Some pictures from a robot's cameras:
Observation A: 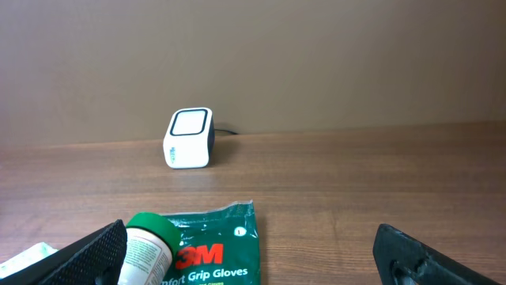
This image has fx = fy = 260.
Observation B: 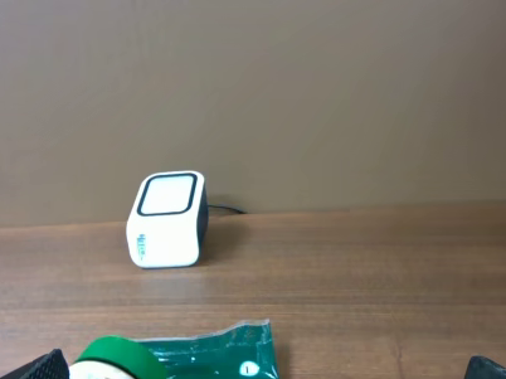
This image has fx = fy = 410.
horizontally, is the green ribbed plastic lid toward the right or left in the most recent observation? left
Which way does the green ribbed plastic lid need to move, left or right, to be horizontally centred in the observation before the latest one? right
